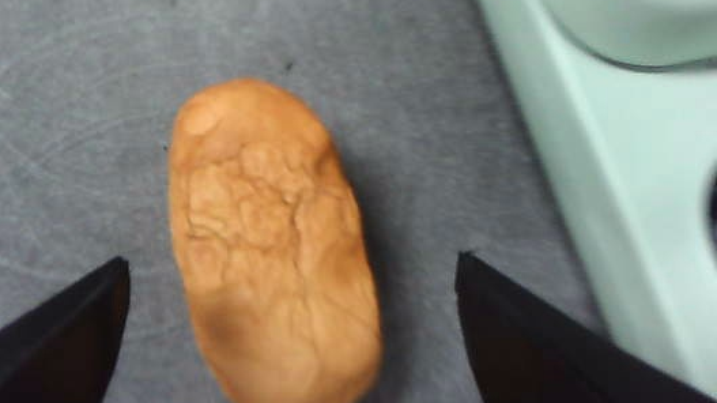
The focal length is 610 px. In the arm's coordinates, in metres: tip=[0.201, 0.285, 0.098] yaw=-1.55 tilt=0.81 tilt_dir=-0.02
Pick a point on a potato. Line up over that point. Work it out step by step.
Potato: pixel (271, 245)
Where the gripper would land: (291, 298)
Error right in the picture ≈ -0.006 m
Error up in the picture ≈ 0.012 m
Picture right, in the arm's axes = (cos(yaw), sin(yaw)) = (cos(-1.55), sin(-1.55)) = (0.021, -1.000)
Picture up, in the arm's axes = (-sin(yaw), cos(yaw)) = (1.000, 0.021)
Move = error right × picture right + error up × picture up = -0.006 × (0.021, -1.000) + 0.012 × (1.000, 0.021) = (0.012, 0.006) m
Goal = tip + move = (0.201, 0.285) + (0.012, 0.006) = (0.213, 0.291) m
Distance to move = √(0.012² + 0.006²) = 0.013 m
Lined up already (within 0.02 m)? 0.013 < 0.02, so yes
